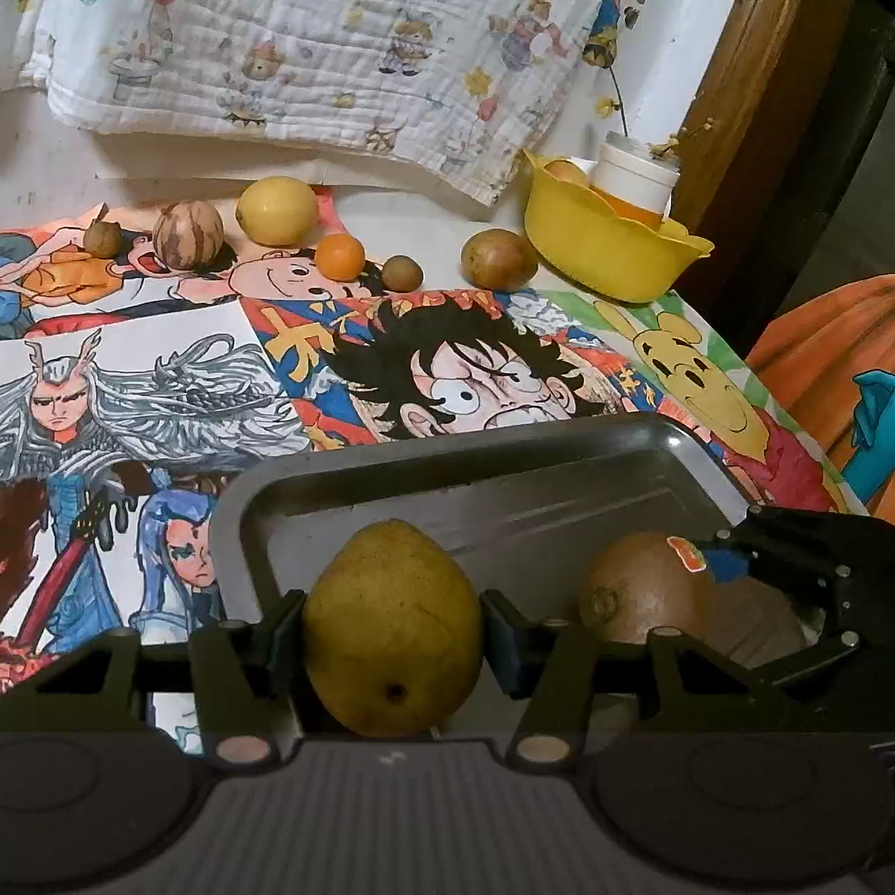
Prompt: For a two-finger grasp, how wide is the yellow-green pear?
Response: approx. 2.1 inches

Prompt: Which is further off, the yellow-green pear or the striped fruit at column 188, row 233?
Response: the striped fruit

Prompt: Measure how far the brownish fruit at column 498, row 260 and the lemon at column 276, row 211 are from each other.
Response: approx. 6.8 inches

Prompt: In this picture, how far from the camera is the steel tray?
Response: approx. 9.9 inches

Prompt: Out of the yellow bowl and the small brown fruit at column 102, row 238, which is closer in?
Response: the small brown fruit

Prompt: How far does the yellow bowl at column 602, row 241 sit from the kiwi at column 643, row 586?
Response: approx. 14.3 inches

